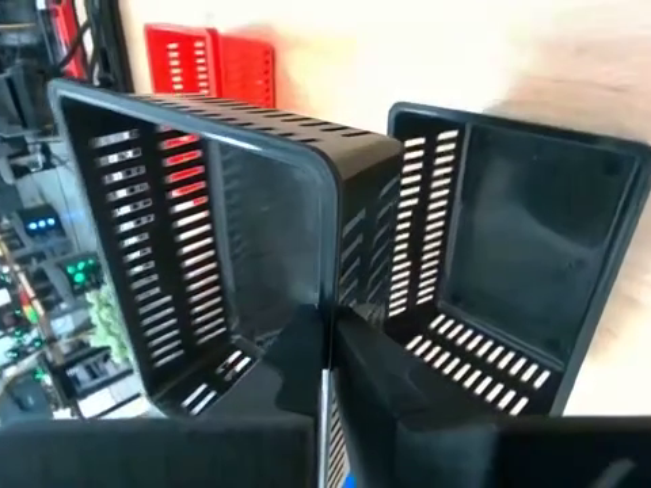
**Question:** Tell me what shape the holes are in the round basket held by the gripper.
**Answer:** The basket is rectangular; its holes are slots.

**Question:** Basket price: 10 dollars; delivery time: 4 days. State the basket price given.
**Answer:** 10 dollars

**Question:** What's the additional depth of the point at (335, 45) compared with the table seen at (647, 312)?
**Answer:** Around 0.084 m.

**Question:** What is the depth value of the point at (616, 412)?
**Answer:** Around 0.240 m.

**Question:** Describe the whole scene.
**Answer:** A dark gripper is holding a black slotted plastic basket by its rim above a pale surface. Another black basket sits beside it, with red slotted plastic behind. The left side of the view shows a cluttered background with equipment and small glowing lights.

